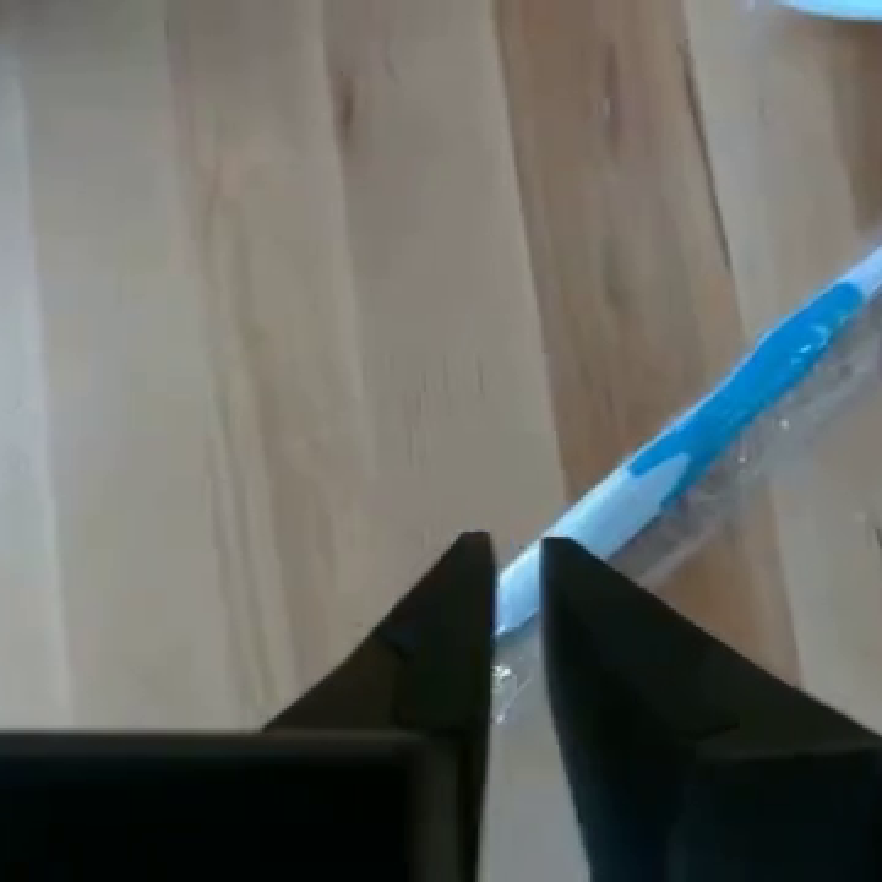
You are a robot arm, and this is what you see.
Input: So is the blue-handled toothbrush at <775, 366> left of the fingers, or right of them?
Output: Right
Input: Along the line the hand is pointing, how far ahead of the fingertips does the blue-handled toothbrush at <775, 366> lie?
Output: 7 centimeters
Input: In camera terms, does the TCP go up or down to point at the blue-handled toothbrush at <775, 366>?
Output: Up
